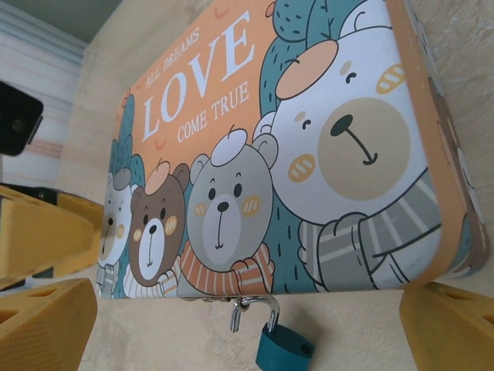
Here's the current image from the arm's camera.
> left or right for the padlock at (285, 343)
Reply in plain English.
Right!
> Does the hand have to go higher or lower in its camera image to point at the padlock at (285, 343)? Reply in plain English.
Go down to aim at the padlock at (285, 343).
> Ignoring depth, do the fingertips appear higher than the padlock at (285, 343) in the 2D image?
Yes.
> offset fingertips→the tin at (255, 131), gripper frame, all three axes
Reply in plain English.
0.1 in right, 1.7 in up and 1.0 in forward in the hand's frame.
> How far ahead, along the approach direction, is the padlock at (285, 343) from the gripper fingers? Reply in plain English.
I'd say 0.9 in.
